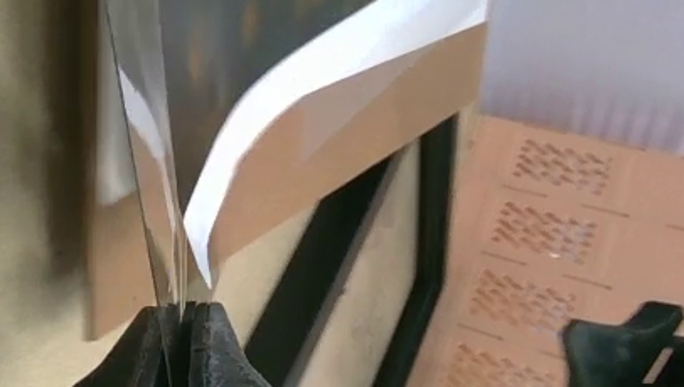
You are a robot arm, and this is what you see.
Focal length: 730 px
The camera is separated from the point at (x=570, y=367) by 36.2 cm.
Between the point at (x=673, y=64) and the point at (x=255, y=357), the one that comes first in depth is the point at (x=255, y=357).
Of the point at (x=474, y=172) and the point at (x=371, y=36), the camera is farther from the point at (x=474, y=172).
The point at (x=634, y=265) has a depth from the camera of 71.9 cm.
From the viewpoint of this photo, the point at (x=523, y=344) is 69.2 cm away.
